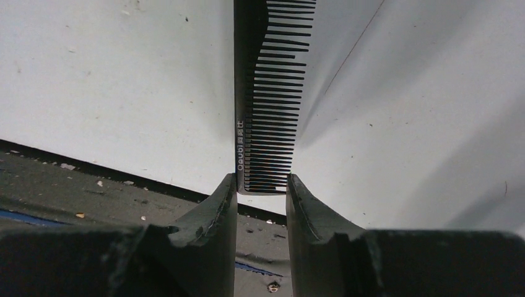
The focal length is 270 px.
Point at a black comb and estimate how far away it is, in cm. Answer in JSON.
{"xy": [272, 21], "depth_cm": 11.4}
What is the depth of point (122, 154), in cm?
16.0
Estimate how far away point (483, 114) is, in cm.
14.4
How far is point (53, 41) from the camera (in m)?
0.121
